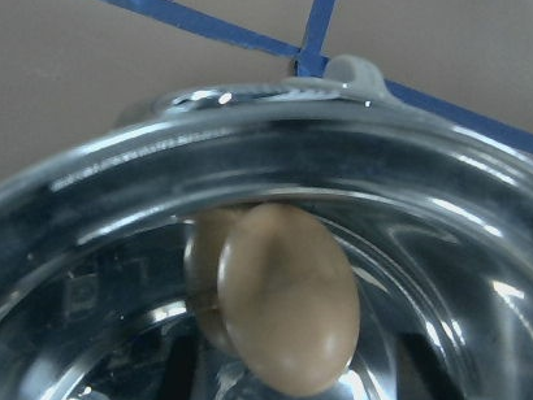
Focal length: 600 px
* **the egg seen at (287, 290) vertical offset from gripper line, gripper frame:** Up by 0.019 m
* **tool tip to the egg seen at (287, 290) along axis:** 0.010 m
